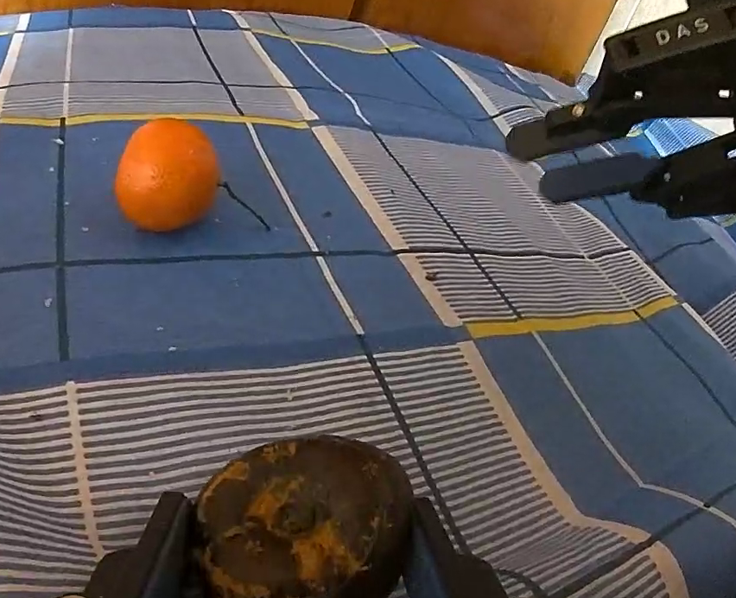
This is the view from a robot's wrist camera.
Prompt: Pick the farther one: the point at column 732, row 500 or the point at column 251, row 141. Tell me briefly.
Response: Probably the point at column 251, row 141.

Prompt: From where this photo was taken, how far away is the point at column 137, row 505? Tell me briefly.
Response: Roughly 11.1 cm from the viewpoint.

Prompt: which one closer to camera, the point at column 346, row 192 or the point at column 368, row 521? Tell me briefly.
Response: That would be the point at column 368, row 521.

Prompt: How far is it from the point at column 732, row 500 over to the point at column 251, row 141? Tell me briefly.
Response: Estimated: 26.3 cm.

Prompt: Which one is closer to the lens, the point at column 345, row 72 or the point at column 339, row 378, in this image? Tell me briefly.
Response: The point at column 339, row 378 is in front.

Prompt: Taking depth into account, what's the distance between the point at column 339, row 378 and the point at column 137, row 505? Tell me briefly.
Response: About 7.4 cm, straight-line.

